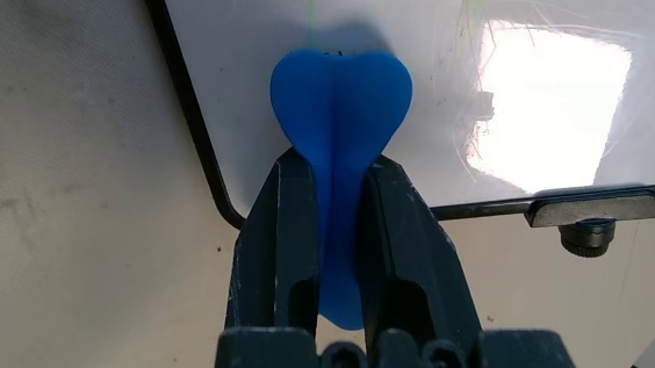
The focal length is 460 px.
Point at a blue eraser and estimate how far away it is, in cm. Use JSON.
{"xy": [338, 114], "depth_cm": 10.6}
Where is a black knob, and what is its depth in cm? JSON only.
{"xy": [588, 230], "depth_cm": 12.6}
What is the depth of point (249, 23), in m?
0.110
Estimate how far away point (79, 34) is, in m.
0.107
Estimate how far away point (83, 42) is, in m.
0.108
